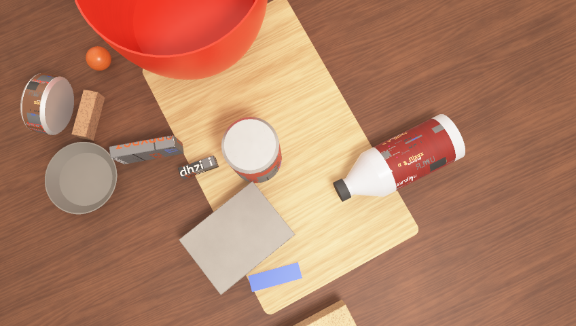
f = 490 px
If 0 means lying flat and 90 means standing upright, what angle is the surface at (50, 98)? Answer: Approx. 89°.
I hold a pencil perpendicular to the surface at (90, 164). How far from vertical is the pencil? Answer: Approx. 0°.
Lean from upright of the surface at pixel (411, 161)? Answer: Approx. 73°.
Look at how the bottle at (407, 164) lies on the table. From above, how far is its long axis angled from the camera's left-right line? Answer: Approx. 26°.
